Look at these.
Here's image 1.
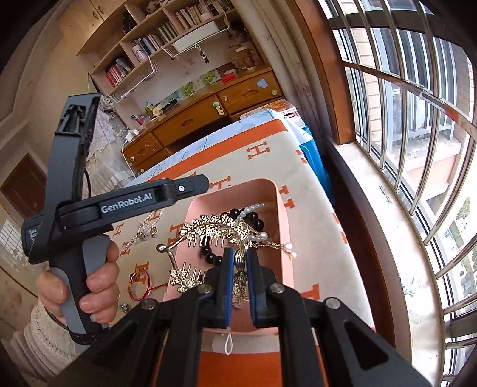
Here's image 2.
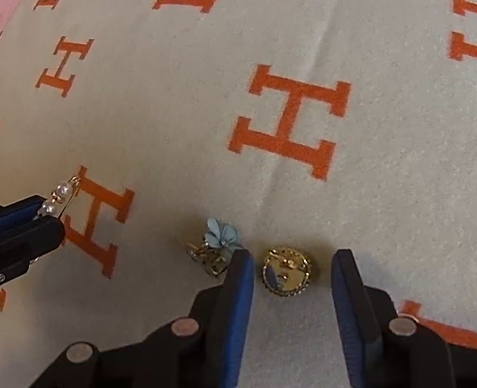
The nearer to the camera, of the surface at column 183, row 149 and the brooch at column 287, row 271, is the brooch at column 287, row 271.
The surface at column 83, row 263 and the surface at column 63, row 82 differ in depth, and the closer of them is the surface at column 83, row 263.
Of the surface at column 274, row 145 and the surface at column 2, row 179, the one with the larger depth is the surface at column 2, row 179.
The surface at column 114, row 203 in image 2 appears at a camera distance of 6.8 inches.
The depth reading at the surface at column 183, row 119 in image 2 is 6.6 inches.
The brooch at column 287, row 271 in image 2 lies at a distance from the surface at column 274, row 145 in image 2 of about 2.1 inches.
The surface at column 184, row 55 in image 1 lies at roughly 41.3 inches from the camera.
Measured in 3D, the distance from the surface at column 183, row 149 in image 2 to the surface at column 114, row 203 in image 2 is 1.8 inches.
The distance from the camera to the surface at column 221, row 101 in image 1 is 35.7 inches.
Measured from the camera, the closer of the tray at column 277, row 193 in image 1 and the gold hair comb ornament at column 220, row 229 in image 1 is the gold hair comb ornament.
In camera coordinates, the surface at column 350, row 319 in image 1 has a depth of 2.0 inches.
